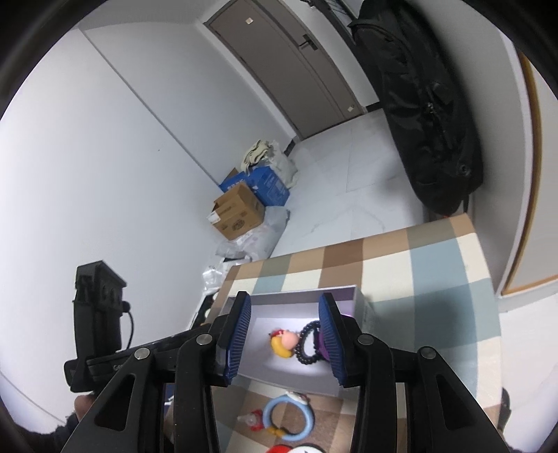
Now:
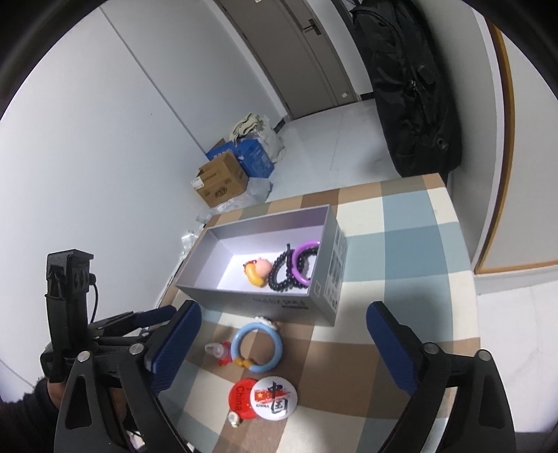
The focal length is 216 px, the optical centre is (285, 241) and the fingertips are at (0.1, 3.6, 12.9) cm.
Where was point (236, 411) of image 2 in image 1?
out of view
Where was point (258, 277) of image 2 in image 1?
[285, 350]
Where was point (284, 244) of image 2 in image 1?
[310, 317]
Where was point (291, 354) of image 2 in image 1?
[322, 425]
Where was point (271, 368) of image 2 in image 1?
[303, 437]
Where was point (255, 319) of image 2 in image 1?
[285, 393]
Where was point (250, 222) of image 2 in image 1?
[273, 295]
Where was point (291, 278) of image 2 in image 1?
[319, 354]
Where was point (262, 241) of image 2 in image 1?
[287, 310]
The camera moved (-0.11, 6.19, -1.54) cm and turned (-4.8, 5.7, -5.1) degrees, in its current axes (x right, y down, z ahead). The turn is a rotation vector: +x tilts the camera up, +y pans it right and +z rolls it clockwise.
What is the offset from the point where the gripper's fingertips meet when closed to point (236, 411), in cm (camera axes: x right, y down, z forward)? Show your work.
Match in image 1: out of view, so can't triangulate
Depth by eye ≈ 15.0 cm
Right of the camera ≈ -4.5 cm
Down from the camera ≈ 15.7 cm
Offset = (right, down, depth) − fingertips = (-4.5, 15.7, 15.0) − (0.1, 3.6, 12.9) = (-4.6, 12.1, 2.1) cm
Between the fingers? no
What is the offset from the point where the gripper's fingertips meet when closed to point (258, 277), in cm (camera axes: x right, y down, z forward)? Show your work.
Match in image 1: (285, 350)
Lens distortion: too large to triangulate
Depth by eye ≈ 24.8 cm
Right of the camera = (x − centre x) × depth ÷ focal length = (258 − 285) × 24.8 ÷ 216 = -3.1 cm
Down from the camera = (y − centre y) × depth ÷ focal length = (277 − 241) × 24.8 ÷ 216 = 4.1 cm
Offset = (right, down, depth) − fingertips = (-3.1, 4.1, 24.8) − (0.1, 3.6, 12.9) = (-3.2, 0.5, 11.9) cm
Between the fingers? no
